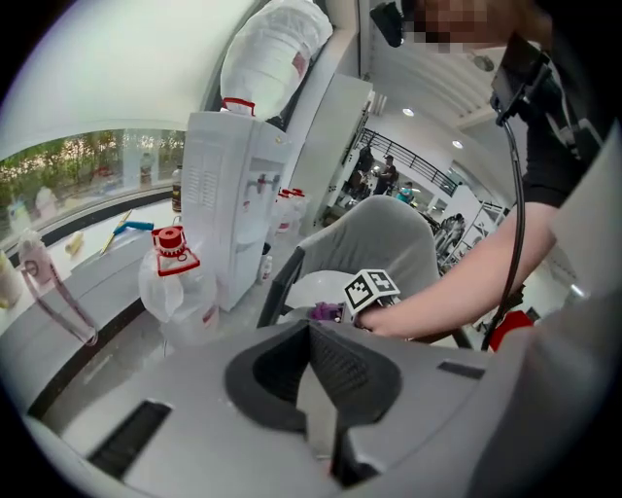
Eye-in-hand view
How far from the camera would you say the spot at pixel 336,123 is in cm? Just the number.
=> 114.9
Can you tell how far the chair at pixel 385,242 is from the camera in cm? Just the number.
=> 43.0
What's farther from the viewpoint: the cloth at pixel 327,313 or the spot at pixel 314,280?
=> spot at pixel 314,280
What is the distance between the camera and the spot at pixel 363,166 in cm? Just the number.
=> 266.8
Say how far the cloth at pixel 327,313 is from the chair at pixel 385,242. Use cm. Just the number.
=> 27.9
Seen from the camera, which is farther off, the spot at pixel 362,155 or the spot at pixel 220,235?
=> spot at pixel 362,155
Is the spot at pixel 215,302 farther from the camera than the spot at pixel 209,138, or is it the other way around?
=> spot at pixel 215,302
